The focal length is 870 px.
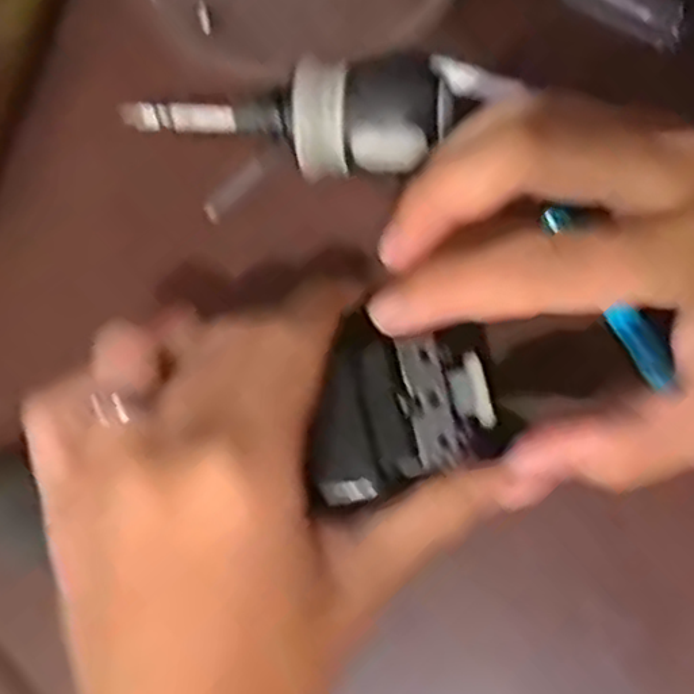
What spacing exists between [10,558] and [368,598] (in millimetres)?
106

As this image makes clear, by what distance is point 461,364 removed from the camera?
10.15 inches

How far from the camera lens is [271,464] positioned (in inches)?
8.53

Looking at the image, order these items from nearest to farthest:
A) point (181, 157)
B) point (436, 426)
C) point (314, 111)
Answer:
point (436, 426), point (314, 111), point (181, 157)

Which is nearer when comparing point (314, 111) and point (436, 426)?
point (436, 426)

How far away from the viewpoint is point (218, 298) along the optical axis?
0.966 feet

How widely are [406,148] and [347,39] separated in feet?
0.241

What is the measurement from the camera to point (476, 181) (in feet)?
0.687

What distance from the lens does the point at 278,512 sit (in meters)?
0.214

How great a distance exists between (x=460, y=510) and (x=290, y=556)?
55 mm

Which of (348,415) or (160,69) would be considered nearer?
(348,415)

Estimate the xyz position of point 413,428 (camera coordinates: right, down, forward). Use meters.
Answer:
(0.019, 0.022, 0.241)

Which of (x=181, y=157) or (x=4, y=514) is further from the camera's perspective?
(x=181, y=157)

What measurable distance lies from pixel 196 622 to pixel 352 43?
0.208 m

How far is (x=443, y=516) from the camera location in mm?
245

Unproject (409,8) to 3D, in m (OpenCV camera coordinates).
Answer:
(0.023, -0.126, 0.312)

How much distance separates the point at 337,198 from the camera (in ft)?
0.973

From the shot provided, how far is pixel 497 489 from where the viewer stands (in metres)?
0.247

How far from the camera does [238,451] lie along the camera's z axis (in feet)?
0.699

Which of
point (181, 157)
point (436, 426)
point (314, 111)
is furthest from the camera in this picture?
point (181, 157)

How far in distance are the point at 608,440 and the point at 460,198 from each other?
0.073 m

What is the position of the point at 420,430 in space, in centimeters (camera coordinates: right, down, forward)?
(2.1, 2.3, 24.1)

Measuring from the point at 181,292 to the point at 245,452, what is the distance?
10.2cm
